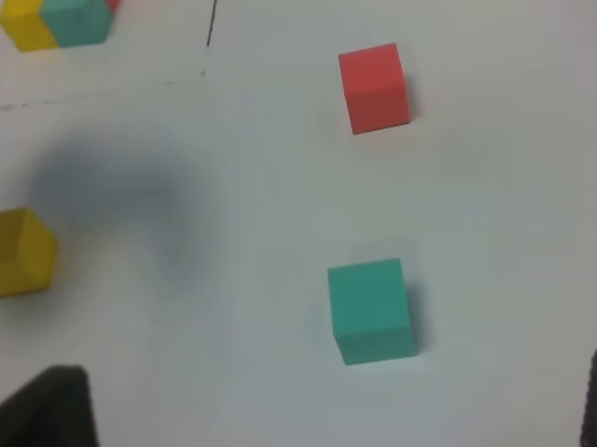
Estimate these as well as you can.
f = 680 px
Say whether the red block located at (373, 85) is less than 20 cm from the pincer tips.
No

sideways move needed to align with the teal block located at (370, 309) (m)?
right by 0.030

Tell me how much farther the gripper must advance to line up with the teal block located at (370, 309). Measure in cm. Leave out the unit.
20.6

